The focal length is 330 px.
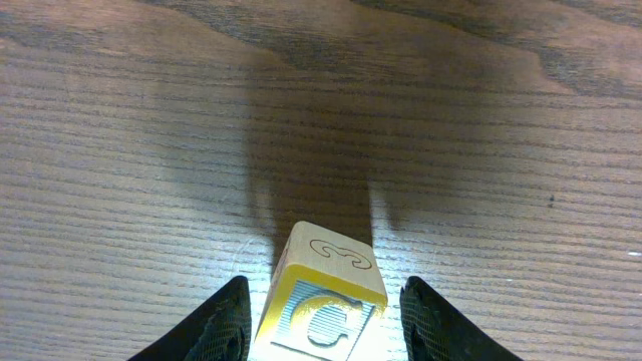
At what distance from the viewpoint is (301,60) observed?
3.99 inches

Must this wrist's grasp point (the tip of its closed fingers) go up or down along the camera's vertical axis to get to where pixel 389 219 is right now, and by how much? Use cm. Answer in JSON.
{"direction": "up", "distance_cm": 2.1}

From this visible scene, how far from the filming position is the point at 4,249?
0.12m

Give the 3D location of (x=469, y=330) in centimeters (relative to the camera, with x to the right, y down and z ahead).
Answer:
(3.0, 3.0, 6.5)

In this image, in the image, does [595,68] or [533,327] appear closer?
[595,68]

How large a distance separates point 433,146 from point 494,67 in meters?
0.03

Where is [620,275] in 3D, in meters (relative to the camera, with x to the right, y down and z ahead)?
(0.109, 0.034, 0.118)

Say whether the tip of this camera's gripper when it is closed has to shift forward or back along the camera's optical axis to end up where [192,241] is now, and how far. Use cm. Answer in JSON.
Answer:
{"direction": "forward", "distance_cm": 2.0}

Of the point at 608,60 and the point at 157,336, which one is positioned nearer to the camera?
the point at 608,60

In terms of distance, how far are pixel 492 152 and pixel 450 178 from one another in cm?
1.6

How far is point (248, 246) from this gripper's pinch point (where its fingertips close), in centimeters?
3.5

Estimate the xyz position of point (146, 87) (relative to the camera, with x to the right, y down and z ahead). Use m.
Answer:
(-0.056, -0.030, 0.103)

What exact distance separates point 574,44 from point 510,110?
2.7cm

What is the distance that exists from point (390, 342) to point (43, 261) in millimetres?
133

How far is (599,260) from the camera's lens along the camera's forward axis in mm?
117

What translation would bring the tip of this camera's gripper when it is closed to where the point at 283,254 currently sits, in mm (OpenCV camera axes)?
(-12, -9, 14)

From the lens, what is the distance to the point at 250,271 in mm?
118

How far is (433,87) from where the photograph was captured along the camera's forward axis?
10.3 centimetres

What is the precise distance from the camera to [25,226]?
0.12 m

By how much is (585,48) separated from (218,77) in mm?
115

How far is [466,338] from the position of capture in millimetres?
63

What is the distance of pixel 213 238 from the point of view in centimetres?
11.5

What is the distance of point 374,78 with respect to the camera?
0.10 meters

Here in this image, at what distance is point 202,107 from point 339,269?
0.07 m

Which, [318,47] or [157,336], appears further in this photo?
[157,336]
